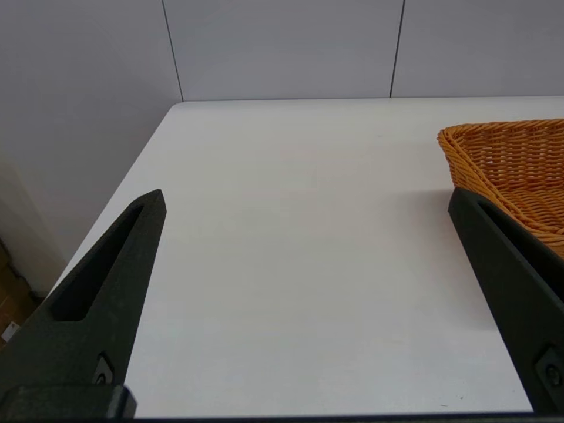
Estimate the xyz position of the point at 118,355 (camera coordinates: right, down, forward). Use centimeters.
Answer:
(-3.5, 3.1, 8.1)

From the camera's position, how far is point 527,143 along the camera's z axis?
0.438m

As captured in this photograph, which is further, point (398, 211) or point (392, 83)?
point (392, 83)

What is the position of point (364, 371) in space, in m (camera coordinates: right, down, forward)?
(0.066, 0.129, 0.302)

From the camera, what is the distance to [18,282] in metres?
1.055

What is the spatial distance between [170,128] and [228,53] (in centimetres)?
17.2

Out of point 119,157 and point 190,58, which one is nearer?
point 190,58

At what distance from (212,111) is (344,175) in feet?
0.981

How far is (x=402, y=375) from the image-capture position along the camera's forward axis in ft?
0.977

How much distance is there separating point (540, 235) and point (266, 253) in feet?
0.823

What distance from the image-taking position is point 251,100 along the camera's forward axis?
719mm

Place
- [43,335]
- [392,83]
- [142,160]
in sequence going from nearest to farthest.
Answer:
[43,335]
[142,160]
[392,83]

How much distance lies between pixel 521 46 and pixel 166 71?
632mm

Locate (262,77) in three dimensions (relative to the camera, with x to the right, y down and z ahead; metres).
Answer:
(-0.035, -0.246, 0.698)

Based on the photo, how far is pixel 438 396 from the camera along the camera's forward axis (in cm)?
28.4

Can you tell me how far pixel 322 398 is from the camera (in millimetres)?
286

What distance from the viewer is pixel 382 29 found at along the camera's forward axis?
64.3 cm

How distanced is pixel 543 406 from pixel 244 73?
69.3cm

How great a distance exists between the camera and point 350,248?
410 mm

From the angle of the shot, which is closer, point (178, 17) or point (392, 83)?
point (178, 17)

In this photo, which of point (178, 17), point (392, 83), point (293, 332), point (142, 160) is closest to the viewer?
point (293, 332)

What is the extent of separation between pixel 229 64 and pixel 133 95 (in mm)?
198

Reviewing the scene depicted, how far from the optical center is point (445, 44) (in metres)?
0.658
